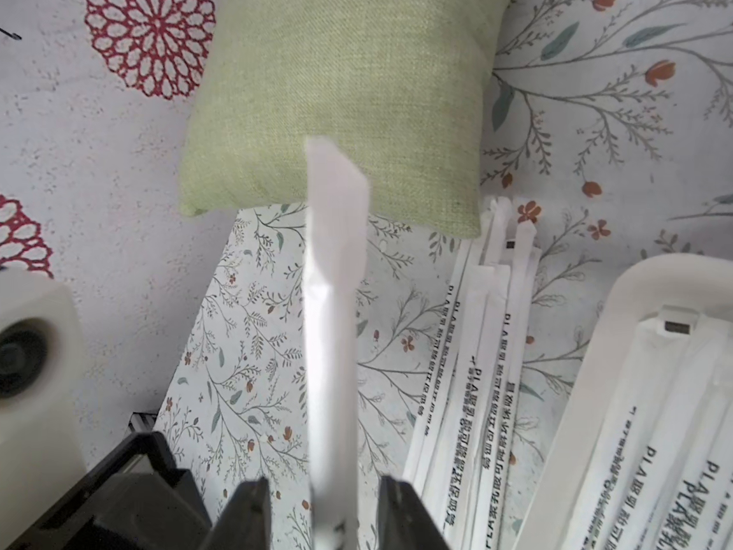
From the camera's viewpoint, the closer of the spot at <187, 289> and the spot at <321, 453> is the spot at <321, 453>.
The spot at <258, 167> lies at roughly 14 inches from the camera.
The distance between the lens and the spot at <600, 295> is 11 inches.
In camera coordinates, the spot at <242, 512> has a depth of 3 inches.
